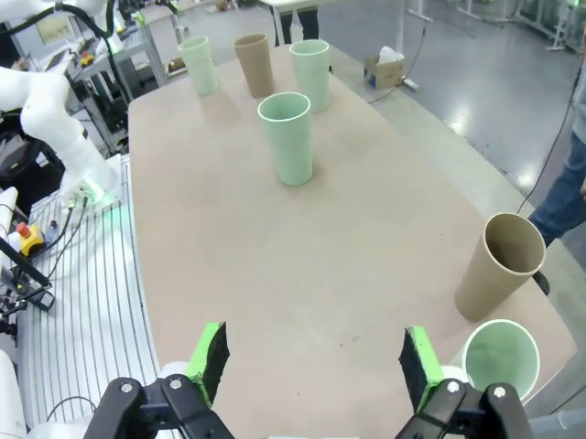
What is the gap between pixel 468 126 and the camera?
1.976 meters

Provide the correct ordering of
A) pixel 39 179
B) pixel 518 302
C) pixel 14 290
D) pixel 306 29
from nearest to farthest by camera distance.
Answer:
pixel 518 302, pixel 14 290, pixel 39 179, pixel 306 29

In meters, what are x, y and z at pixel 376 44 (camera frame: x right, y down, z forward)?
(0.830, -1.843, 2.833)

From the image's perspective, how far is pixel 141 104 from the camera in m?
0.942

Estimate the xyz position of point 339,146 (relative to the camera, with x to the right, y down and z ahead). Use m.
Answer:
(0.098, -0.176, 0.678)

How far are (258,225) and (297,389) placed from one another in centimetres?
29.0

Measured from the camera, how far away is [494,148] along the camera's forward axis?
1832 millimetres

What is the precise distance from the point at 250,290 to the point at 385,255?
0.222m

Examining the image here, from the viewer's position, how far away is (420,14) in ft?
11.344

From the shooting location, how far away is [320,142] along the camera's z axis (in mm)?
694

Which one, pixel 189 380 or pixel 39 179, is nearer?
pixel 189 380

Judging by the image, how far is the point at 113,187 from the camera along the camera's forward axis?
91.4cm

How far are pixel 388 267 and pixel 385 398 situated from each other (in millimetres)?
201

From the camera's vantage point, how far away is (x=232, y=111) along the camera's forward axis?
2.683 ft

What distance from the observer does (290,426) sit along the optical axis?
37.7 cm

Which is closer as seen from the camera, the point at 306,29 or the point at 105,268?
the point at 105,268

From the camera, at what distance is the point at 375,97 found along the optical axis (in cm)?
227.8

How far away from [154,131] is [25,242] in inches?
21.62

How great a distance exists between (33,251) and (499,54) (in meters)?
4.035

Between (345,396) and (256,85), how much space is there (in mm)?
753

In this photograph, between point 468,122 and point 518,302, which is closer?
point 518,302

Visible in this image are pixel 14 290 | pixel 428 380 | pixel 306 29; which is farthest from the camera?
pixel 306 29

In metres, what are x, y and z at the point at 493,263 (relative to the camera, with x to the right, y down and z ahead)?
(0.218, 0.037, 0.311)
